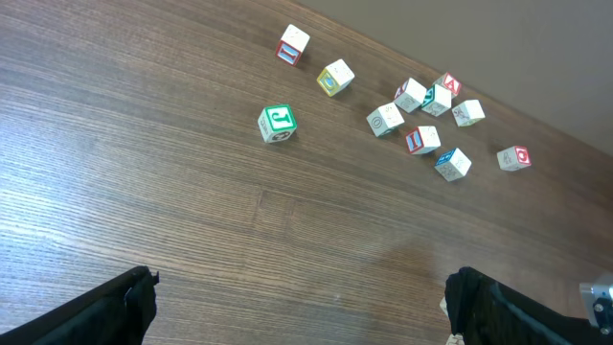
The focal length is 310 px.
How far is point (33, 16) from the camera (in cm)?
30.0
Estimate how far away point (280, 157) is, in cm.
35.1
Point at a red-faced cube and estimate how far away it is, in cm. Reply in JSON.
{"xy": [513, 161], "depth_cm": 47.1}
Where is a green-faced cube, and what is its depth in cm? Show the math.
Position in the image: (278, 124)
Edges: (260, 127), (294, 118)
Size in pixels = √((294 - 260)² + (127 - 118)²) = 35 px
Physical size ≈ 3.9 cm
Depth = focal length · physical size / size in pixels = 310 · 3.9 / 35 = 34.5 cm
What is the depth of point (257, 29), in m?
0.40
